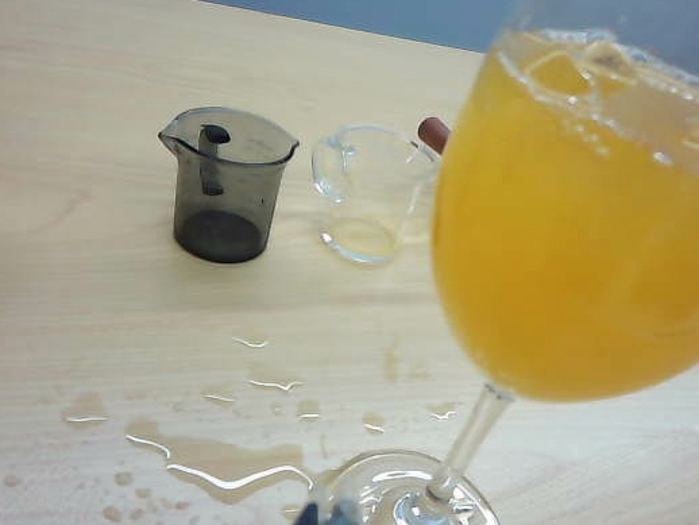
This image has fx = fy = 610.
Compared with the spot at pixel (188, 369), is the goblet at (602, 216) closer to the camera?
yep
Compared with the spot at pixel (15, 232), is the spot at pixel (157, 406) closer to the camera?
yep
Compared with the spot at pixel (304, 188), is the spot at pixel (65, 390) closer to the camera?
yep
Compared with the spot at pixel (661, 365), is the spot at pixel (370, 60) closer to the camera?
nope
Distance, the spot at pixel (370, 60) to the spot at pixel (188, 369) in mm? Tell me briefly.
Best guess: 475 mm.
